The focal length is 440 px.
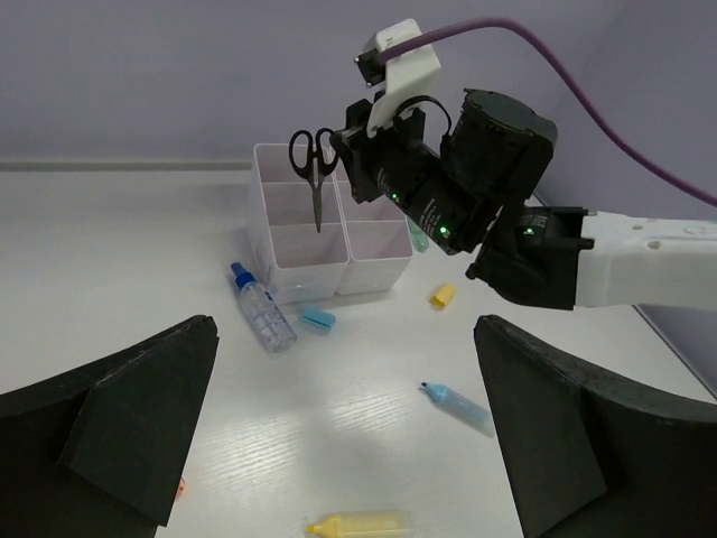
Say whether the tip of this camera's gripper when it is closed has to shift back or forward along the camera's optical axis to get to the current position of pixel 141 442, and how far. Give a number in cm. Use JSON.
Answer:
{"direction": "back", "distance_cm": 4.8}

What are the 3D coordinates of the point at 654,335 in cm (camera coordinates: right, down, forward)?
(49.9, 10.3, 73.8)

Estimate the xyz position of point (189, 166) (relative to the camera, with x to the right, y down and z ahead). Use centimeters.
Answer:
(-26.3, -16.7, 66.9)

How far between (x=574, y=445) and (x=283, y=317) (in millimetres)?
436

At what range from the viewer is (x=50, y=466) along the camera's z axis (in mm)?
73

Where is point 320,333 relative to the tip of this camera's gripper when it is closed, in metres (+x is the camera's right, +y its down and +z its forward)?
(-0.043, 0.054, 0.383)

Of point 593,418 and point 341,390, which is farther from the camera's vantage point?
point 341,390

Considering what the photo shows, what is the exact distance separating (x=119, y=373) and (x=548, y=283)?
302mm

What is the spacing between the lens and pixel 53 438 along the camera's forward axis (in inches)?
2.88

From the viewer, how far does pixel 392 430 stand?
478 millimetres

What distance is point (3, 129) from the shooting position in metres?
0.555

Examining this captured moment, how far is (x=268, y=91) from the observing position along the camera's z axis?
65.6cm

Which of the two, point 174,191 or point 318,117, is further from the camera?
point 318,117

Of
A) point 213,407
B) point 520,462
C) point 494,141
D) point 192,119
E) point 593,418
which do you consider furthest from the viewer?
point 192,119

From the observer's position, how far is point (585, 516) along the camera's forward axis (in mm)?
80

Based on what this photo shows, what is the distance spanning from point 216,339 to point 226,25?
54.8 cm

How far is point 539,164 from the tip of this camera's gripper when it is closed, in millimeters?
217

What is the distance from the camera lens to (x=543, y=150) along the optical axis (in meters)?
0.292

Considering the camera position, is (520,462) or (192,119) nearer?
(520,462)

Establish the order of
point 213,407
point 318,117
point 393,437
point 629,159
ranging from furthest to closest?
point 629,159 > point 318,117 > point 393,437 > point 213,407

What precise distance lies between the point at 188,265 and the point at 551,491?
20.21 inches

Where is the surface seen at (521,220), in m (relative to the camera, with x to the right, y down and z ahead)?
(0.125, -0.043, 0.342)

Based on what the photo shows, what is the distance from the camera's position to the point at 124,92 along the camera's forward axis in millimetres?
577

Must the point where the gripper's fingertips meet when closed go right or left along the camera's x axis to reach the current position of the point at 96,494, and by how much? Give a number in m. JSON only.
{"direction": "left", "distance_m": 0.046}

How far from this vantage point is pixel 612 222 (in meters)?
0.321

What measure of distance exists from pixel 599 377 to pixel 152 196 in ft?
2.014

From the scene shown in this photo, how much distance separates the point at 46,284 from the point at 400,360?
404mm
